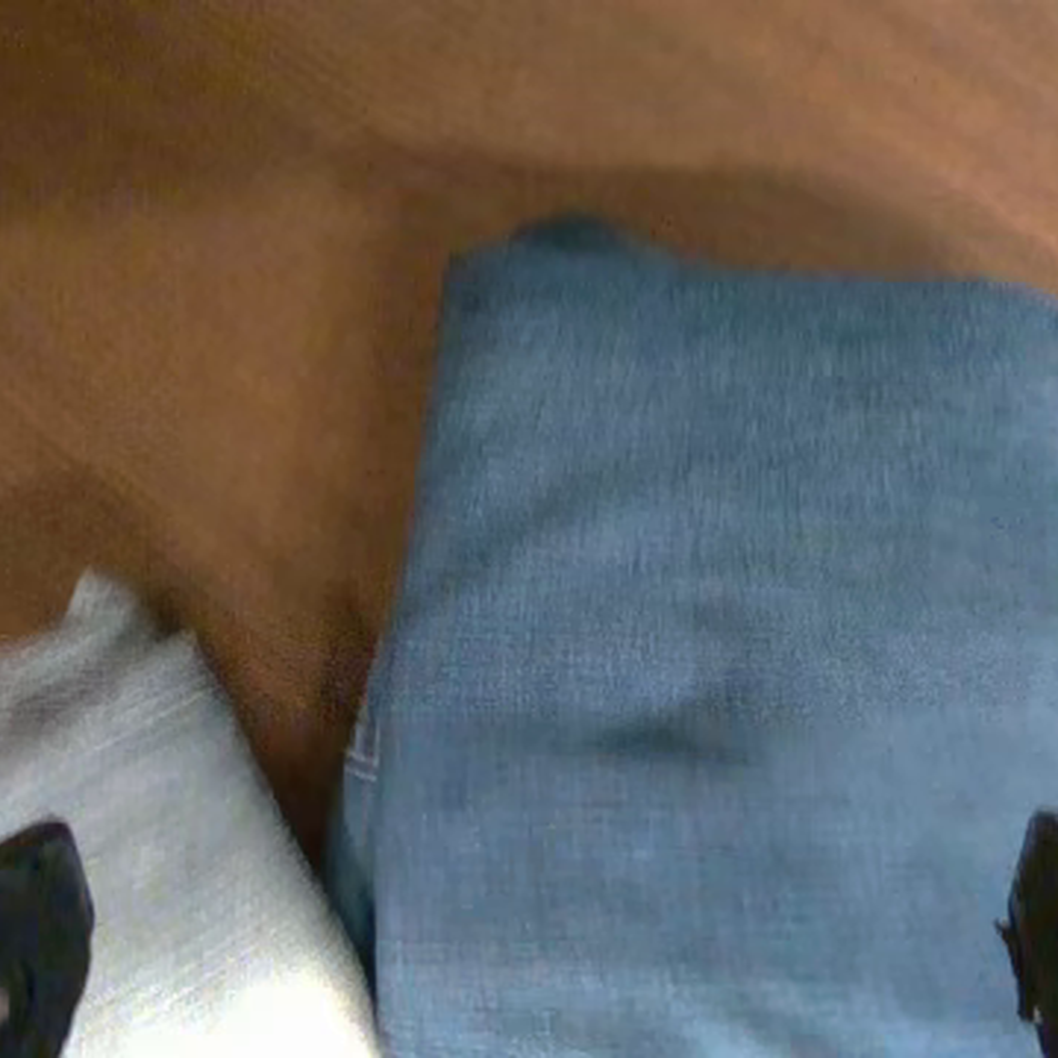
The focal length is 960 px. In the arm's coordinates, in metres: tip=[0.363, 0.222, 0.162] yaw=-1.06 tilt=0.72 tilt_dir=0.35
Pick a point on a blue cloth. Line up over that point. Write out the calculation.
Blue cloth: at (721, 739)
Where the gripper would land: (479, 819)
Gap right in the image ~ 0.055 m
Gap up in the image ~ 0.018 m
Image right, in the arm's axes = (cos(yaw), sin(yaw)) = (cos(-1.06), sin(-1.06)) = (0.489, -0.872)
Image up, in the arm's axes = (-sin(yaw), cos(yaw)) = (0.872, 0.489)
Move = gap right * image right + gap up * image up = 0.055 * (0.489, -0.872) + 0.018 * (0.872, 0.489) = (0.043, -0.039) m
New position = tip + move = (0.363, 0.222) + (0.043, -0.039) = (0.406, 0.183) m
Distance to move = sqrt(0.043**2 + (-0.039)**2) = 0.058 m
Lined up before the move (within 0.02 m)? 0.058 >= 0.02, so no
